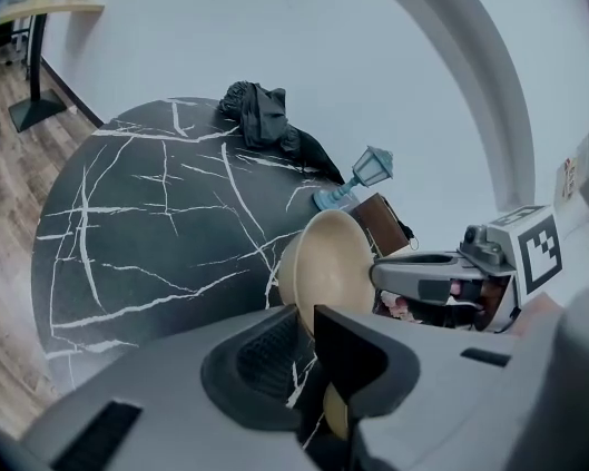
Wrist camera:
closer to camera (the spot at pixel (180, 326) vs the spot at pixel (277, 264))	the spot at pixel (180, 326)
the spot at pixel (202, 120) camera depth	242 mm
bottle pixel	not in view
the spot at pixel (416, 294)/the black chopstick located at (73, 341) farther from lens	can't see any black chopstick
